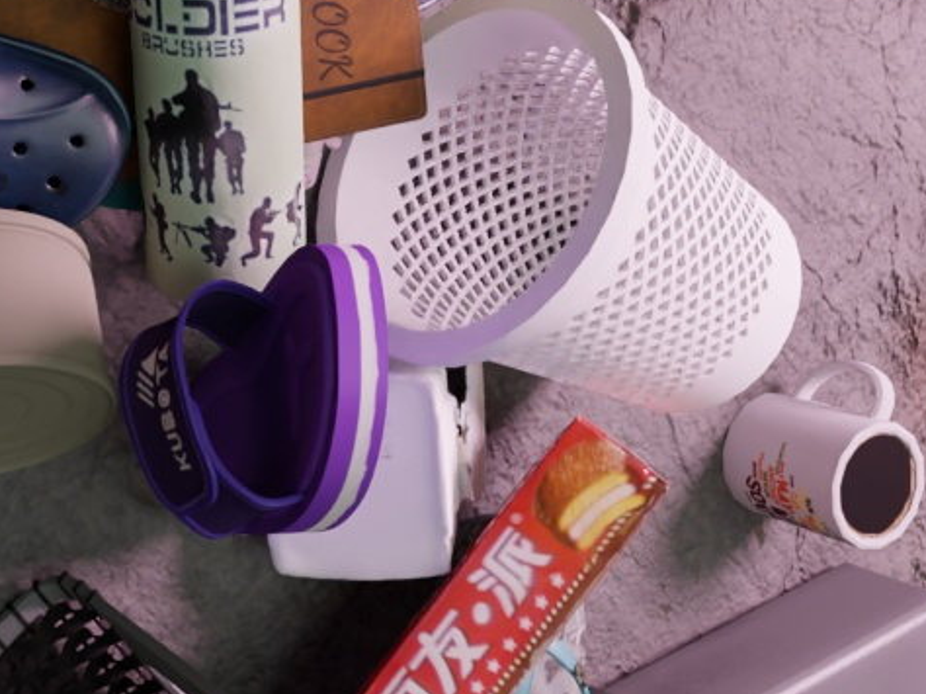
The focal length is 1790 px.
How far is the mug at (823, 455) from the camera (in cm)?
107.6
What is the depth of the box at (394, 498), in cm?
94.7
